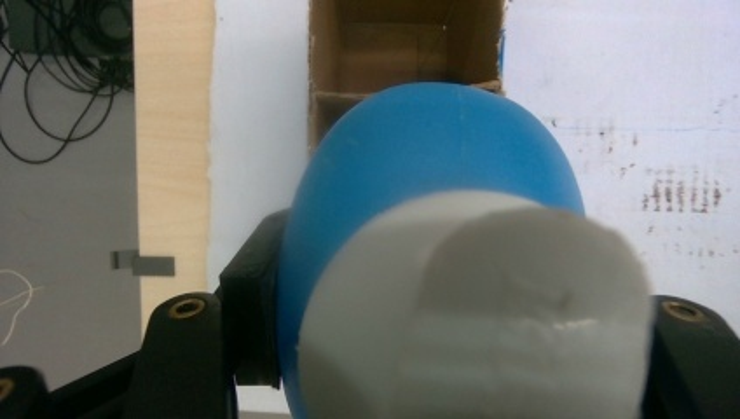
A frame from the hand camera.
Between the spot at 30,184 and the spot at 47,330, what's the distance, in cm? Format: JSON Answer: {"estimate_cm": 39.5}
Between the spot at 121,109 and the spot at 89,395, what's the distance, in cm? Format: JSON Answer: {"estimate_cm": 107.3}
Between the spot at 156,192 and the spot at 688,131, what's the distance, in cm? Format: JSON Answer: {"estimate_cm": 51.3}
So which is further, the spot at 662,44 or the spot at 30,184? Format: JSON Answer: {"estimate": "spot at 30,184"}
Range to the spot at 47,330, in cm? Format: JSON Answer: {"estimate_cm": 101.0}
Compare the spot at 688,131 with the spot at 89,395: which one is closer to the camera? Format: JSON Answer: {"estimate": "spot at 89,395"}
